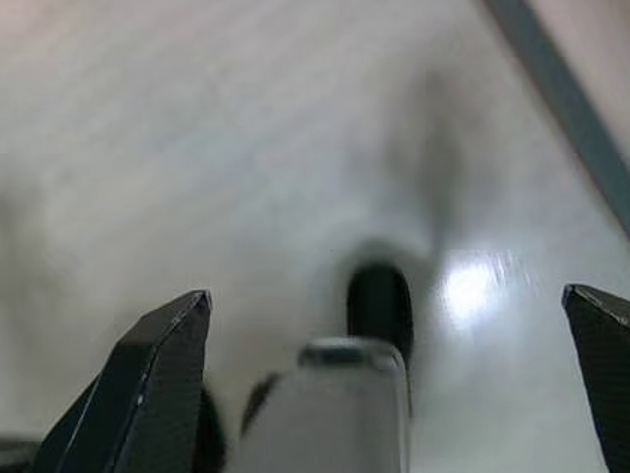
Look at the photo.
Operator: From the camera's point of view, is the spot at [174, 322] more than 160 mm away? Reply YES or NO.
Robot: NO
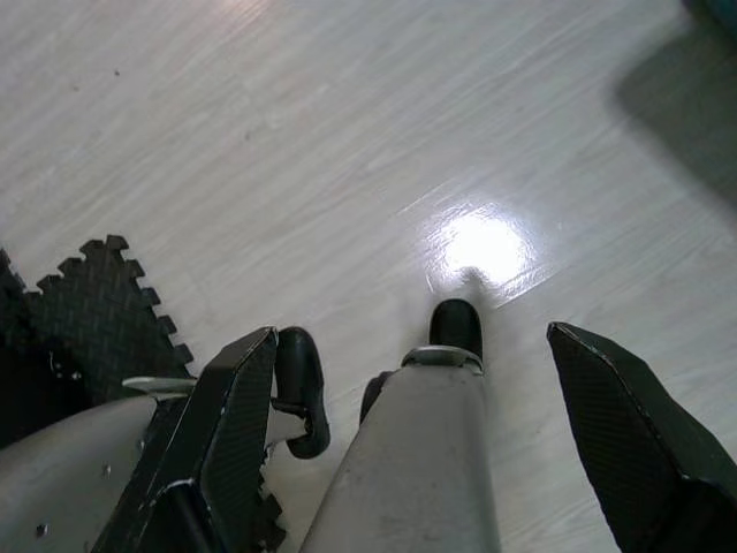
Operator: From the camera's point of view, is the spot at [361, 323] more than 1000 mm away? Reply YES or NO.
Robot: NO
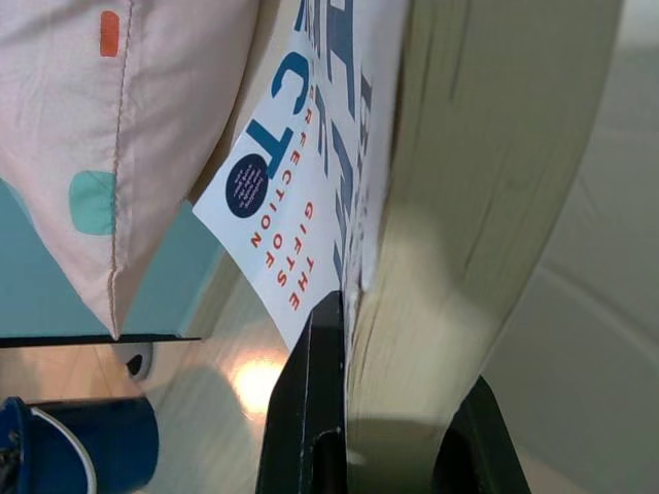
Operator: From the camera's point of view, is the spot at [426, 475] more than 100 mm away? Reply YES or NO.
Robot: NO
